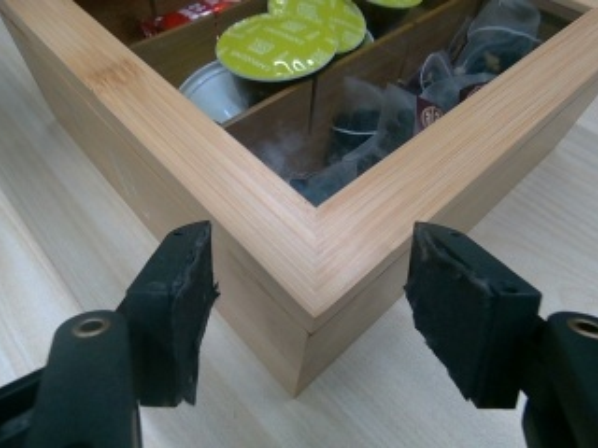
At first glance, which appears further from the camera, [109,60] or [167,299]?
[109,60]

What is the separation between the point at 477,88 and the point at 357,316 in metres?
0.12

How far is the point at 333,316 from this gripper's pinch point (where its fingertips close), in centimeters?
2.1

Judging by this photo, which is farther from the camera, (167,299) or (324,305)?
(324,305)

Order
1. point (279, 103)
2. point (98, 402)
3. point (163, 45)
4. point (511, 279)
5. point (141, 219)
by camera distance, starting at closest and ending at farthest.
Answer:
point (98, 402) → point (511, 279) → point (279, 103) → point (163, 45) → point (141, 219)

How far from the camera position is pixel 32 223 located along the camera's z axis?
8.18 inches

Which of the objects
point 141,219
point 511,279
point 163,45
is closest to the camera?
point 511,279

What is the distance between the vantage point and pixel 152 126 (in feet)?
0.43

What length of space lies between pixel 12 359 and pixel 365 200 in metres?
0.17

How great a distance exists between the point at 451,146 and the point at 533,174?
14.8 cm

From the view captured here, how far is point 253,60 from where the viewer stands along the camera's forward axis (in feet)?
0.56

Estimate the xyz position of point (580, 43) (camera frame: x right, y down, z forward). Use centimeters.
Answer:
(12.1, -7.8, 18.1)

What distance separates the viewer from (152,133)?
0.425 ft

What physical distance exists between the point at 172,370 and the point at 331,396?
0.12 meters

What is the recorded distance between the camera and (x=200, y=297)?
82 millimetres

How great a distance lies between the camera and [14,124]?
0.818 feet

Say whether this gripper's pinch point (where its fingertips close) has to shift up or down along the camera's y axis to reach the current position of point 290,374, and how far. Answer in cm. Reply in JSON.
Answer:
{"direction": "down", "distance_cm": 4.7}

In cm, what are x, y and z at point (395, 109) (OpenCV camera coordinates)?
(4.0, -4.8, 17.2)

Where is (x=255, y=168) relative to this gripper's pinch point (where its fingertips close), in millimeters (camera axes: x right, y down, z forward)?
(-16, -25, 11)

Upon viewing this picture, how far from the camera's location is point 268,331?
13.7 cm

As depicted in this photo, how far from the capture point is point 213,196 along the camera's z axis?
0.382 ft

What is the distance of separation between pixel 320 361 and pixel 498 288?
9.2cm

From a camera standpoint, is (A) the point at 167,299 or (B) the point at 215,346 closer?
(A) the point at 167,299

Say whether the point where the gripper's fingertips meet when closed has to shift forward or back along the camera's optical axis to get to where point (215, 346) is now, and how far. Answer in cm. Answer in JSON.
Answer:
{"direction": "forward", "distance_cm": 6.5}

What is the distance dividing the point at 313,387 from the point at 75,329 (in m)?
0.13

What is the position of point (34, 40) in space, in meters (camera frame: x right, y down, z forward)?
(-0.114, -0.079, 0.166)

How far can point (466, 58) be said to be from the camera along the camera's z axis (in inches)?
8.15
